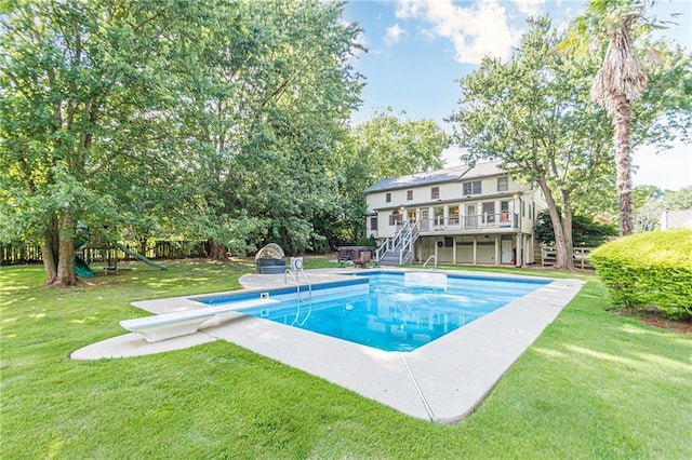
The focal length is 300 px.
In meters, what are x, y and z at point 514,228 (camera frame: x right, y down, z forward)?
(9.69, -0.09, 17.56)

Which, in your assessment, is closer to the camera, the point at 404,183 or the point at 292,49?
the point at 292,49

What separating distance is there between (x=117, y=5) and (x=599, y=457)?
1400 centimetres

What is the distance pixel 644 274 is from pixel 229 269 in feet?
48.9

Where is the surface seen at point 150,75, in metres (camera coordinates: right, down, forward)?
(-5.17, -4.11, 8.07)

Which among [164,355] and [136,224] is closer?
[164,355]

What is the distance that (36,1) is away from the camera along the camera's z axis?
765 cm

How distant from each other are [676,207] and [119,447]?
8404cm

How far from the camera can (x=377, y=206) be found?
24703mm

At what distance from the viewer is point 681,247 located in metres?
5.52

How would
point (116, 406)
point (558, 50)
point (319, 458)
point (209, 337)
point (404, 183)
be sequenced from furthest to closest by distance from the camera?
point (404, 183) > point (558, 50) > point (209, 337) > point (116, 406) > point (319, 458)

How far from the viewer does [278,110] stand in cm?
1466

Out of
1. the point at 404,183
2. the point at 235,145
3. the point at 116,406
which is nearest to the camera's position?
the point at 116,406

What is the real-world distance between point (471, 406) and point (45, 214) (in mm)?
9730

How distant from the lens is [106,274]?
1262cm

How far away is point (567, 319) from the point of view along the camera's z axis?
6035 millimetres

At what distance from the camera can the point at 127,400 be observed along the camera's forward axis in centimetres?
292

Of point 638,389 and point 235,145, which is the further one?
point 235,145

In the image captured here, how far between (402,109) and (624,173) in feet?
87.8

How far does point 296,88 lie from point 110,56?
10.2 meters

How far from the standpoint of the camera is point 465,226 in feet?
63.1

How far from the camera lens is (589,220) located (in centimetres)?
2117

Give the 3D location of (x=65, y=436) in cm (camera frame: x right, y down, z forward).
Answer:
(-219, 161, 238)
